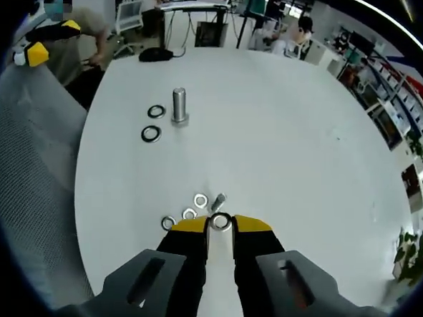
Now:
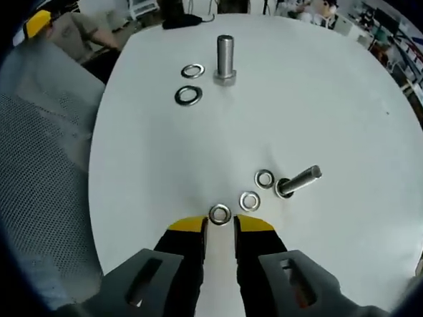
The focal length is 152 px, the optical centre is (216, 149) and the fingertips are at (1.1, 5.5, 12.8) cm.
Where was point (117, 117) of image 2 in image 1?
[97, 145]
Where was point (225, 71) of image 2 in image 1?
[179, 116]
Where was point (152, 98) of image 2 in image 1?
[124, 132]
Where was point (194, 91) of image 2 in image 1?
[155, 130]
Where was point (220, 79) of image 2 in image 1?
[176, 122]
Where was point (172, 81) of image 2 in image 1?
[140, 118]
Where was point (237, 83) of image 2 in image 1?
[190, 124]
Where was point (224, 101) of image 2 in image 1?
[178, 141]
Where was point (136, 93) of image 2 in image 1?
[112, 126]
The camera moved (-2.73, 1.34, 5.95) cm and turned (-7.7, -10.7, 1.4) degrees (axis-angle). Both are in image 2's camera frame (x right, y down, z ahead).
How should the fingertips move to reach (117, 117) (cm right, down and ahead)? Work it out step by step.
Same point in image 1: (97, 145)
Lens distortion: too large to triangulate
Depth by eye ≈ 17.5 cm
Right of the camera ≈ -13.8 cm
Down from the camera ≈ -4.4 cm
Offset = (right, down, depth) − fingertips = (-13.8, -4.4, 17.5) − (1.1, 5.5, 12.8) = (-14.9, -9.9, 4.7) cm
If I closed now, would that point be between the fingertips? no
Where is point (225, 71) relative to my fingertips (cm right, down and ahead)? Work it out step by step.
Same point in image 1: (179, 116)
Lens distortion: too large to triangulate
Depth by eye ≈ 17.0 cm
Right of the camera ≈ 1.1 cm
Down from the camera ≈ -9.6 cm
Offset = (right, down, depth) − fingertips = (1.1, -9.6, 17.0) − (1.1, 5.5, 12.8) = (0.0, -15.1, 4.2) cm
If I closed now, would that point be between the fingertips? no
